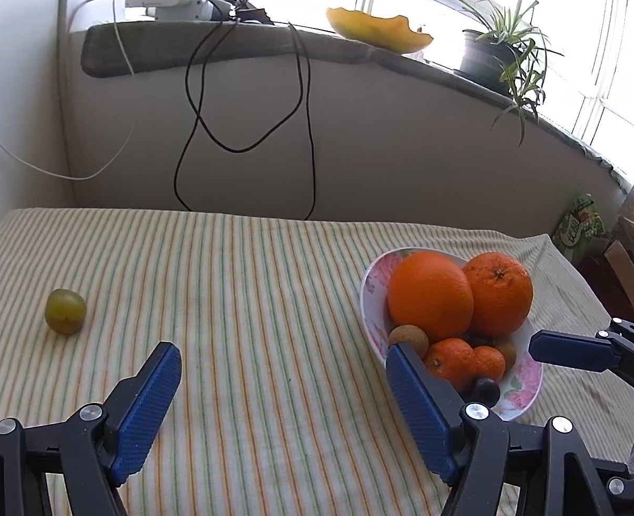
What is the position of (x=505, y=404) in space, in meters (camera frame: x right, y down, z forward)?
(0.138, 0.104, 0.187)

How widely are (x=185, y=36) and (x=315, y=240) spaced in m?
0.33

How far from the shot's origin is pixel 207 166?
0.47m

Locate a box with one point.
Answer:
(628, 273)

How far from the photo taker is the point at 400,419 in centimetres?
19.4

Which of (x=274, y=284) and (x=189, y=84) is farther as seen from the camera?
(x=189, y=84)

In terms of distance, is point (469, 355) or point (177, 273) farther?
point (177, 273)

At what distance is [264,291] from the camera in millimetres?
255

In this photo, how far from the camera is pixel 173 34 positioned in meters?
0.33

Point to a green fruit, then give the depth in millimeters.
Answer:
[65, 311], 168 millimeters

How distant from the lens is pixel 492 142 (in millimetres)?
547

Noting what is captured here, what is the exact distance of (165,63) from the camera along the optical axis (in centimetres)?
34.9

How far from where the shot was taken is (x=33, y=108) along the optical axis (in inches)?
10.54

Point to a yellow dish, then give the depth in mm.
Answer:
(377, 29), 393 mm

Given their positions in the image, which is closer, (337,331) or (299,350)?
(299,350)

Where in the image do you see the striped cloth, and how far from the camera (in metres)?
(248, 289), 0.253 metres

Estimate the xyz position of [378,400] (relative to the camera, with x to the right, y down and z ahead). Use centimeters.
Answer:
(4.3, 9.6, 20.3)

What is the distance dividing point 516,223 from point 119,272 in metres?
0.83

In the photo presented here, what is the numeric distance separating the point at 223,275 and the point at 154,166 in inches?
11.76

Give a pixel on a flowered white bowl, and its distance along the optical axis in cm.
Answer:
(372,326), 21.3 cm

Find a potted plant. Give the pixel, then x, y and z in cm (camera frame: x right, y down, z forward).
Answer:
(501,52), at (33.5, -35.5, 41.5)

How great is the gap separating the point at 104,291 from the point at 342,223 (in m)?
0.25

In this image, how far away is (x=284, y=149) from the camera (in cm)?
48.1
